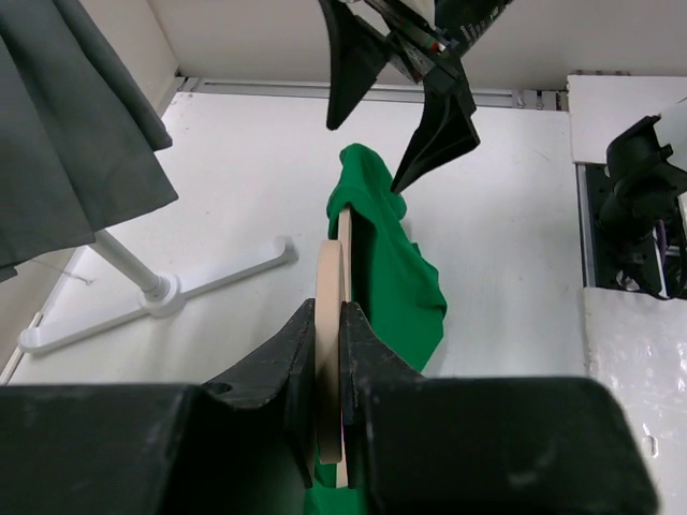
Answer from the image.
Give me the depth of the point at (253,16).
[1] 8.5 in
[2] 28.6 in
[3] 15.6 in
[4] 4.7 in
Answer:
[2] 28.6 in
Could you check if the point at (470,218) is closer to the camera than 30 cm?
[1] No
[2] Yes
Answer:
[1] No
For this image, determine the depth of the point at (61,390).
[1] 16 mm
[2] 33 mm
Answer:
[2] 33 mm
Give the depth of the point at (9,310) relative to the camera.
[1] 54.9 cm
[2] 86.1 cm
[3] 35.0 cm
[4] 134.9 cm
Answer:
[1] 54.9 cm
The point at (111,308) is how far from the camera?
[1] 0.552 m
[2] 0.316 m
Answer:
[1] 0.552 m
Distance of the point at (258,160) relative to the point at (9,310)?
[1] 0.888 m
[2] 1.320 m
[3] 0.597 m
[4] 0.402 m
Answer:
[4] 0.402 m
